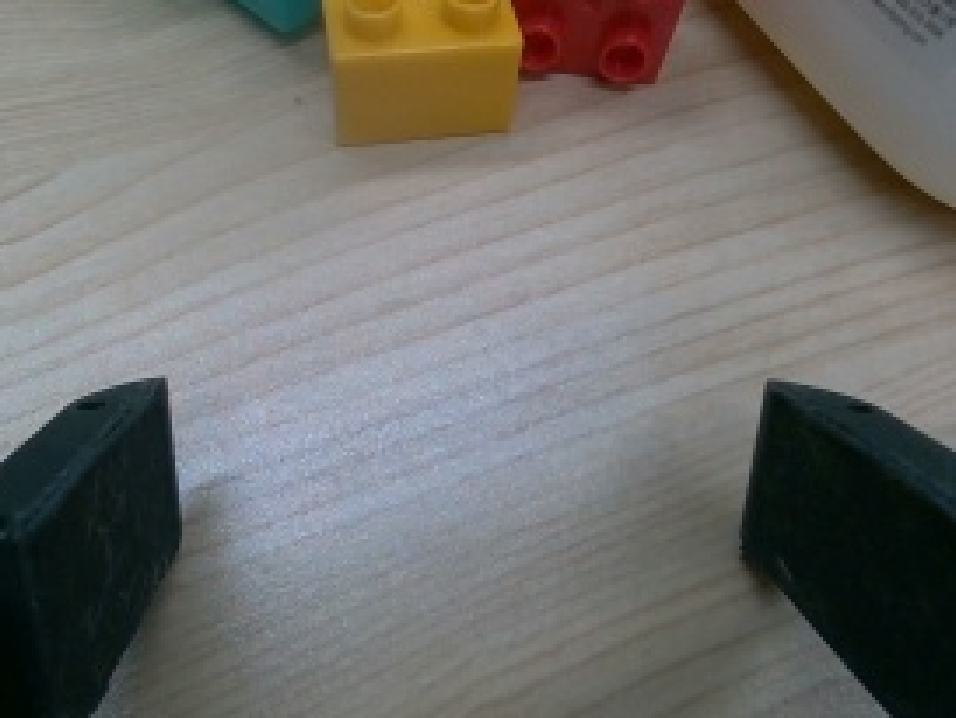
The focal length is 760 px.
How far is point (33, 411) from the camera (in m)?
0.111
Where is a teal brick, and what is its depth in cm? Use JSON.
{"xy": [281, 5], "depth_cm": 14.3}
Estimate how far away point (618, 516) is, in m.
0.104
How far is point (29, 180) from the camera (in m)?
0.133
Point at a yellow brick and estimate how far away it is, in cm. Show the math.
Position in the image: (418, 15)
Edge pixels: (330, 54), (518, 37)
Span in the image = √((518 - 330)² + (54 - 37)²) = 189 px
Real span ≈ 3.1 cm
Distance = focal length · real span / span in the image = 760 · 3.1 / 189 = 12.5 cm
